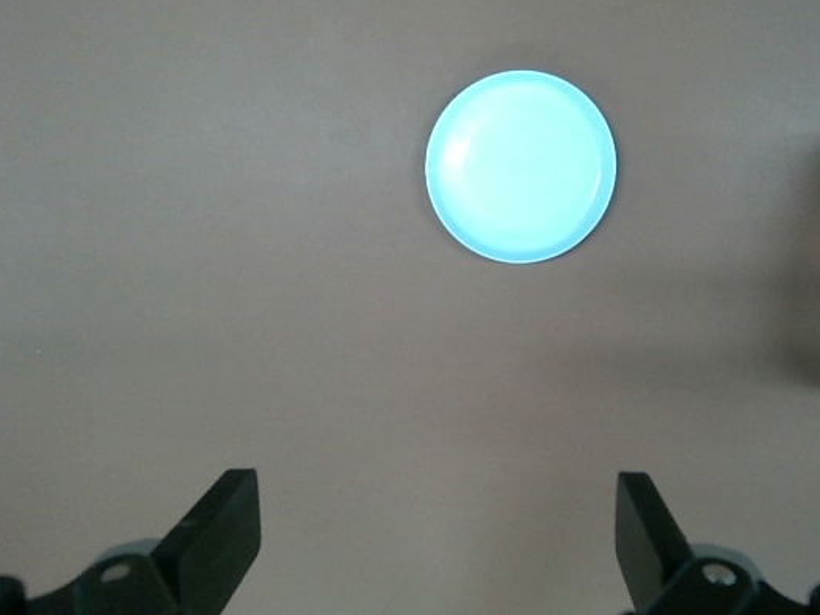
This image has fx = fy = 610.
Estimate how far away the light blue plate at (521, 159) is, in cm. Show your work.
Actual size ≈ 18.6 cm
Edges: (520, 71), (520, 262)
Size in the image = 262 - 71 = 191 px
Depth = focal length × actual size / size in the image = 610 × 18.6 / 191 = 59.4 cm
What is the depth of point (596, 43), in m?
0.590
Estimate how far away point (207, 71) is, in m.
0.625
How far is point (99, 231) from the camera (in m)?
0.659
